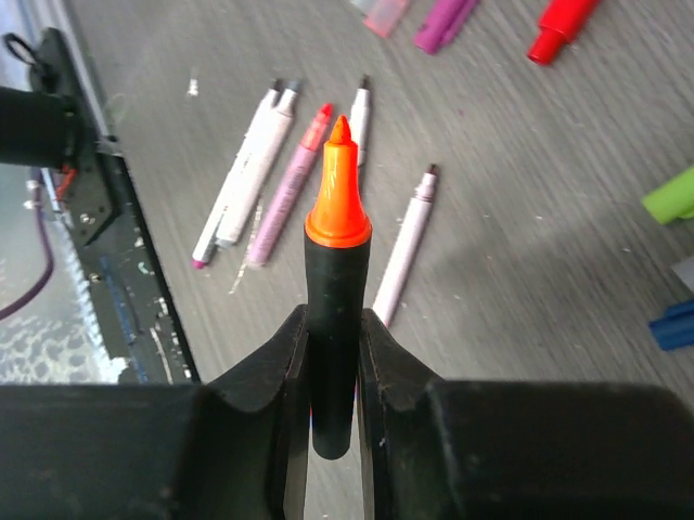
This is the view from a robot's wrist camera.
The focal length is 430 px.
The spot at pixel [225, 441] — depth? Somewhere near 0.044 metres.
How far is the spot at pixel [51, 307] from me, looking through this camera? It's roughly 0.442 metres from the lens.
Does the gap between the lens and the spot at pixel [124, 159] exceed 0.16 metres? Write 1 for yes and 0 for no. 1
Of the spot at pixel [117, 352] and the spot at pixel [22, 29], which is a longer way from the camera? The spot at pixel [22, 29] is the farther one.
Which sits closer to the camera, the spot at pixel [194, 44] or the spot at pixel [59, 160], in this frame? Going with the spot at pixel [194, 44].
